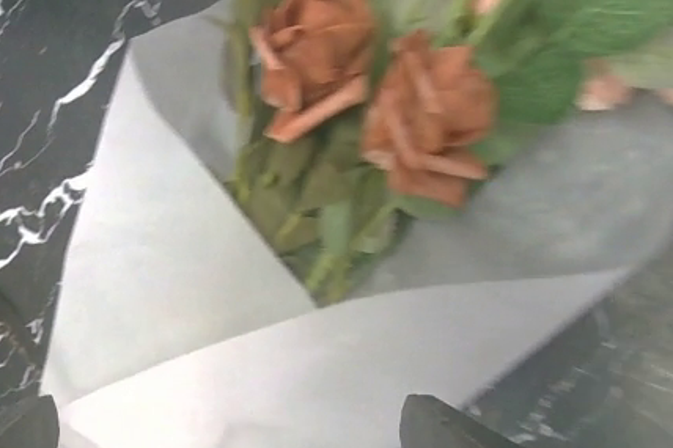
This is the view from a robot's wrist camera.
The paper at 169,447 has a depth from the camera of 264 mm.
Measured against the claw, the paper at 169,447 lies left.
